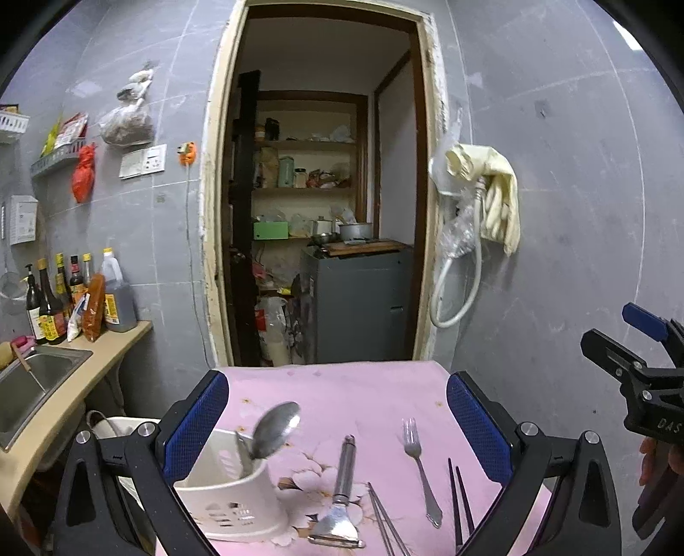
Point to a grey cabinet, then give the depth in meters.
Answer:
(359,299), 1.191 meters

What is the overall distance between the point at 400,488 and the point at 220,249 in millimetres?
745

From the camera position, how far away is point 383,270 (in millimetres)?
1190

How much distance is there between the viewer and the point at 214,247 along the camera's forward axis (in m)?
0.694

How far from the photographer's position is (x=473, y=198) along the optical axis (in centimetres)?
61.3

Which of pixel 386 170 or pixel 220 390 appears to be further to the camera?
pixel 386 170

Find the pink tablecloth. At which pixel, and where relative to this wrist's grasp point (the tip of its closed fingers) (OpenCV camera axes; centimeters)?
(342, 397), offset (0.7, 13.5, 29.6)

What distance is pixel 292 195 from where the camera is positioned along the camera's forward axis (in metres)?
1.909

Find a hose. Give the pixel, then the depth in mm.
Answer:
(478, 246), 654 mm

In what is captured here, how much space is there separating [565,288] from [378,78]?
195.6 centimetres

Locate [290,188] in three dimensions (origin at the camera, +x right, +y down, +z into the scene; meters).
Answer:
(-0.356, -0.812, 1.813)

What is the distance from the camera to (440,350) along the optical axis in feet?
2.993

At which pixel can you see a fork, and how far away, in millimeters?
(419, 466), 287 millimeters

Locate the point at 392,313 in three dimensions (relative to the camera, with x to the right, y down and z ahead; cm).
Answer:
(26.2, 7.4, 125.9)

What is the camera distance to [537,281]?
1.733 ft

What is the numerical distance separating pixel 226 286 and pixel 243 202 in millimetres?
876

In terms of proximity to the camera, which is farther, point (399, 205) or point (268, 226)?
point (268, 226)

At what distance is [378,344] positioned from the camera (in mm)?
1283

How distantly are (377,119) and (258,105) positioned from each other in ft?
3.038

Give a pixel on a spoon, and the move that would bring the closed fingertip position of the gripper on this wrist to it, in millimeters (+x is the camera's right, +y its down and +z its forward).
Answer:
(273, 427), offset (-49, 63, 48)

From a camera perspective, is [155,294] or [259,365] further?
[259,365]

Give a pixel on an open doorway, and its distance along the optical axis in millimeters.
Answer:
[324,213], 1996 millimeters

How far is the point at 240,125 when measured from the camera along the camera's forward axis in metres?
1.236
